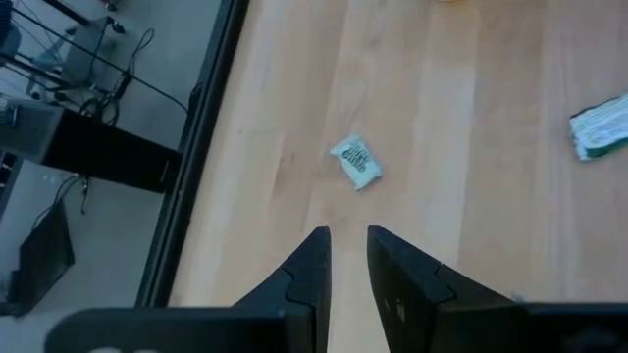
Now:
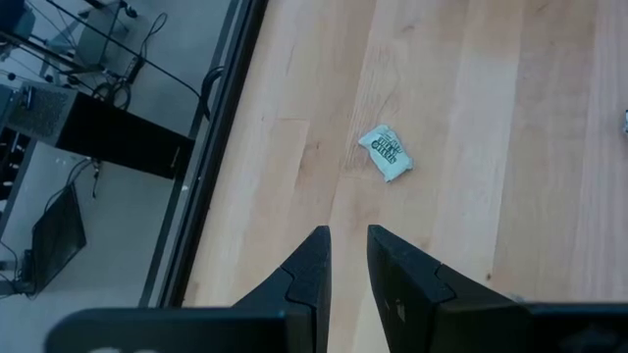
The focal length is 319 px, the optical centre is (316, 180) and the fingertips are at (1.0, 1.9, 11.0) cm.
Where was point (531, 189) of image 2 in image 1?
[491, 192]
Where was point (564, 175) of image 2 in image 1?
[520, 178]
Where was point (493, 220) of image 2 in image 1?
[457, 222]
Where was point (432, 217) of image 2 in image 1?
[400, 222]
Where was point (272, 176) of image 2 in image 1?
[250, 187]
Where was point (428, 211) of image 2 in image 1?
[396, 216]
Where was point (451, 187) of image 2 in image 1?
[418, 193]
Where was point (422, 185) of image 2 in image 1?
[390, 192]
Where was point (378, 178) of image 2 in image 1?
[349, 186]
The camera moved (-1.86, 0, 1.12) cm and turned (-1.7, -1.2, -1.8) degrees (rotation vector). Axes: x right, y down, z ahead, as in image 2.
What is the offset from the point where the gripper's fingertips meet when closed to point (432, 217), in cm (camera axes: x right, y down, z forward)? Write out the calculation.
Same point in image 1: (400, 222)
Lens distortion: small
Without the rotation = (400, 222) rotated by (1.7, 1.2, 1.8) degrees = (406, 215)
Shift in x = 406 - 432 = -26 px
Pixels from centre = 406 - 316 = 90 px
Depth = (focal length · move right - pixels from centre · move ahead) / shift = (319 · (-1.86) - 90 · 1.12) / (-26) = (-593.34 - 100.8) / (-26) = -694.14 / (-26) = 26.7 cm
Right of the camera = (x - centre x) · depth / focal length = (432 - 316) · 26.7 / 319 = 9.7 cm
Down from the camera = (y - centre y) · depth / focal length = (217 - 180) · 26.7 / 319 = 3.1 cm
From the fingertips = (right, down, depth) - fingertips = (9.7, 3.1, 26.7) - (1.0, 1.9, 11.0) = (8.7, 1.2, 15.7) cm
If I closed now, would that point be between the fingertips? no
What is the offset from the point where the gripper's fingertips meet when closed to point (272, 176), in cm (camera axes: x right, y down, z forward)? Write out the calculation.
Same point in image 1: (250, 187)
Lens distortion: small
Without the rotation = (250, 187) rotated by (1.7, 1.2, 1.8) degrees = (257, 176)
Shift in x = 257 - 272 = -15 px
Pixels from centre = 257 - 316 = -59 px
Depth = (focal length · move right - pixels from centre · move ahead) / shift = (319 · (-1.86) - (-59) · 1.12) / (-15) = (-593.34 - (-66.08)) / (-15) = -527.26 / (-15) = 35.2 cm
Right of the camera ≈ -4.9 cm
Down from the camera ≈ -0.3 cm
From the fingertips = (right, down, depth) - fingertips = (-4.9, -0.3, 35.2) - (1.0, 1.9, 11.0) = (-5.9, -2.2, 24.2) cm
If I closed now, would that point be between the fingertips? no
